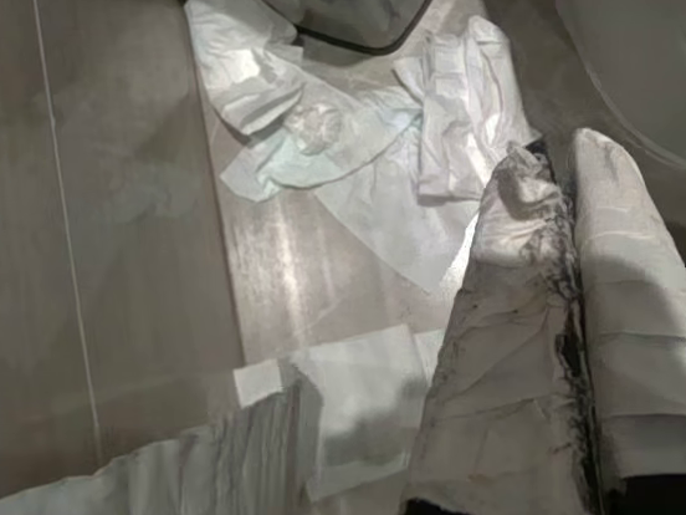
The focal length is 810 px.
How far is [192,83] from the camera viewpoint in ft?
2.359

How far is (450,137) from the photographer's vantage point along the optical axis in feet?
2.204

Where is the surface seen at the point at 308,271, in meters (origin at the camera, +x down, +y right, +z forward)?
(0.013, -0.027, 0.712)

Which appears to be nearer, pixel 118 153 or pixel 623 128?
pixel 118 153

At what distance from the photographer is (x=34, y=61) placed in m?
0.459

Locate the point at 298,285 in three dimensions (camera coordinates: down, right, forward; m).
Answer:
(0.024, -0.036, 0.713)

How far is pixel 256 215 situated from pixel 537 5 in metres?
0.318

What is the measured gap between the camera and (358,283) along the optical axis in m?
0.709

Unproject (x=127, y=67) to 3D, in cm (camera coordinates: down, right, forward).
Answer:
(-13.2, -14.7, 58.5)

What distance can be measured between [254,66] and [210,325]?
223 millimetres

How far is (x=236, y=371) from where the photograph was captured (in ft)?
2.268

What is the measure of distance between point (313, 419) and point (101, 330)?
10.73 inches

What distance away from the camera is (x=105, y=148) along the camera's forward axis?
20.83 inches

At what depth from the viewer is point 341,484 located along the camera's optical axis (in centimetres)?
72.7

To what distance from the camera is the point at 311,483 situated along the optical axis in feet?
2.367

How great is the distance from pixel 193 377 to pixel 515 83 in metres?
0.362

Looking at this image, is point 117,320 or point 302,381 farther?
point 302,381

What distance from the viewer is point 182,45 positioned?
72.1 centimetres

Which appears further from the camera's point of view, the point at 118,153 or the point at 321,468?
the point at 321,468

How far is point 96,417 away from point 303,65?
0.369 meters

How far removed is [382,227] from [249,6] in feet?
0.724
